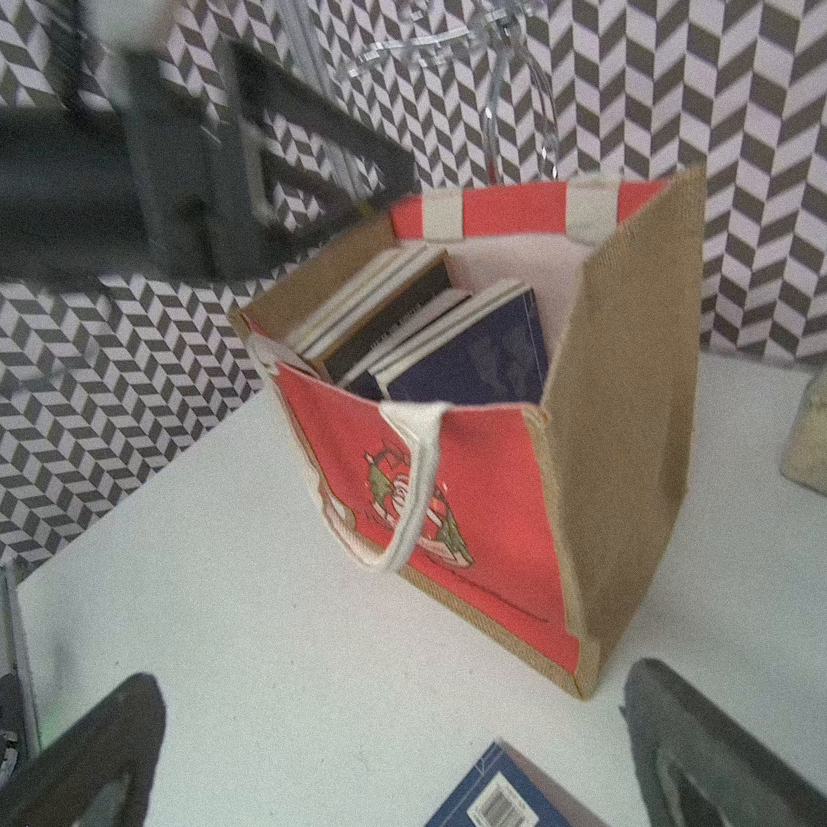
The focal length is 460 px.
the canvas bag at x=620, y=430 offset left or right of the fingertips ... Right 0.130 metres.
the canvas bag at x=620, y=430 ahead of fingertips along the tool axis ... 0.146 metres.
